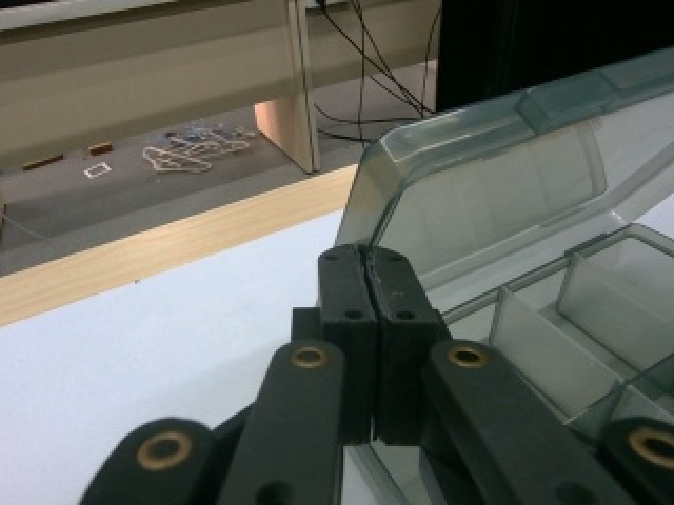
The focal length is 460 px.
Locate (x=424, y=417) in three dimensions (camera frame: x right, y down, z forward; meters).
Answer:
(0.014, 0.027, 0.076)

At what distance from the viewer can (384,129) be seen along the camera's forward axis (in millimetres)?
2063

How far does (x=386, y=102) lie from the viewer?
2244 millimetres

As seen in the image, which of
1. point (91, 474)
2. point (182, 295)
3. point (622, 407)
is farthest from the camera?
point (182, 295)

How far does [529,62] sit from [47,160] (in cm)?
206.4

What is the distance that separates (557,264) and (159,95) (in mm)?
1448

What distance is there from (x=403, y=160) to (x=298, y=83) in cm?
162.4

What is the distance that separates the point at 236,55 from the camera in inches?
57.87

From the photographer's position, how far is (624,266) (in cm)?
26.1

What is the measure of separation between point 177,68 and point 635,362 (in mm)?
1479

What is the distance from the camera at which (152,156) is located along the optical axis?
2039mm

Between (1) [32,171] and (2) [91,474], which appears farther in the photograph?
(1) [32,171]

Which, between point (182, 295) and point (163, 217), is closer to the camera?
point (182, 295)

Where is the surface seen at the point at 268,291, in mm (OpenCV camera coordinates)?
(-44, 25, 290)

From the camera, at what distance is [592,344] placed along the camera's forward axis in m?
0.237

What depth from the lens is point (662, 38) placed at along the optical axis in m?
1.038

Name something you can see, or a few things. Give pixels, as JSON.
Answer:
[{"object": "lid", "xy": [527, 179]}]

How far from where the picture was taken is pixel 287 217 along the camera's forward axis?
0.395m
